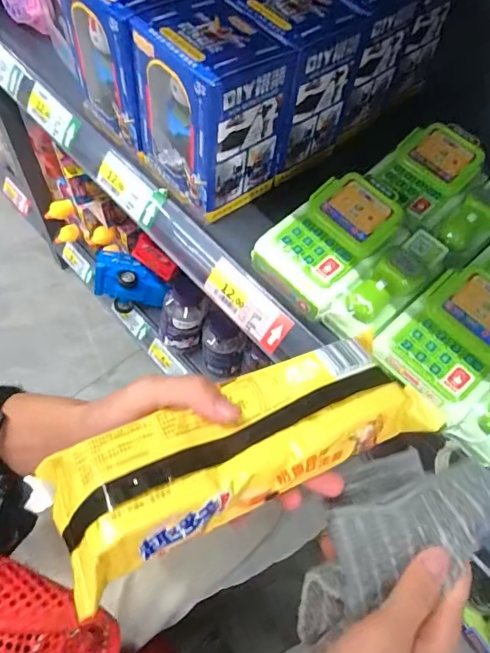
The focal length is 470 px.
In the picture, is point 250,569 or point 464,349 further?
point 250,569

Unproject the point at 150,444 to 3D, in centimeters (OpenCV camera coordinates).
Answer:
(-5.0, 6.3, 25.1)

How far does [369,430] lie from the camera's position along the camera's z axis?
0.937 ft

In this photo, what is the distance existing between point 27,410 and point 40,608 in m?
0.16

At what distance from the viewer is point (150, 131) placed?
0.45m

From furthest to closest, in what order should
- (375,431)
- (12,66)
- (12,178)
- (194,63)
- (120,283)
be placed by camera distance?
(12,178), (120,283), (12,66), (194,63), (375,431)

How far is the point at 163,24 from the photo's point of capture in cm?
36.8

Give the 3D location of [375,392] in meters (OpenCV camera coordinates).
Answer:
(0.078, 0.040, 0.285)

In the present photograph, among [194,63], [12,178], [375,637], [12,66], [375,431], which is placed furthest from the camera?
[12,178]

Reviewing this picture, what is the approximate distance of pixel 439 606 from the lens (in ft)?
0.88

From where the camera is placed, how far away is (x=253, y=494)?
261 mm

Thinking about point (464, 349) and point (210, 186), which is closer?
point (464, 349)

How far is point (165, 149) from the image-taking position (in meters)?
0.46

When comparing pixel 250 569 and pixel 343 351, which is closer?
pixel 343 351

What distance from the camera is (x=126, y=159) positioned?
50.1cm

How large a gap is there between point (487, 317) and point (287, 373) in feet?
0.58

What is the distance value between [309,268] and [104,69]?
0.909 ft

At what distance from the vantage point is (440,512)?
290 mm

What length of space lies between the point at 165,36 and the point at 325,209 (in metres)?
0.18

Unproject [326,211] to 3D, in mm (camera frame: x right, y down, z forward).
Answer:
(70, -99, 408)

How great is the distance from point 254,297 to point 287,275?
0.146ft

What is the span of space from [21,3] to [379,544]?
67.8 cm

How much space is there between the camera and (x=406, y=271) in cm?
38.1
